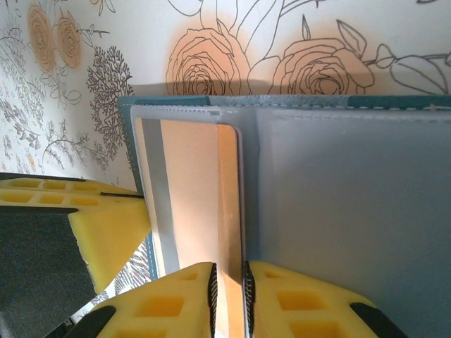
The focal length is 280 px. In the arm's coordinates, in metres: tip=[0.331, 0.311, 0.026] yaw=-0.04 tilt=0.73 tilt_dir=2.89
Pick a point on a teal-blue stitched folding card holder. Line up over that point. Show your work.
Teal-blue stitched folding card holder: at (345, 211)
Spot straight below the gripper: (234, 271)
Gap right in the picture ~ 0.034 m
Gap up in the picture ~ 0.031 m
Picture right, in the arm's axes = (cos(yaw), sin(yaw)) = (cos(-0.04), sin(-0.04)) = (0.999, -0.040)
Picture up, in the arm's axes = (-sin(yaw), cos(yaw)) = (0.040, 0.999)
Move = gap right * picture right + gap up * picture up = 0.034 * (0.999, -0.040) + 0.031 * (0.040, 0.999) = (0.035, 0.030) m
New position = tip + move = (0.331, 0.311) + (0.035, 0.030) = (0.366, 0.341) m
Distance to move = sqrt(0.035**2 + 0.030**2) = 0.046 m
Lined up to begin with (within 0.02 m)? 0.046 >= 0.02, so no
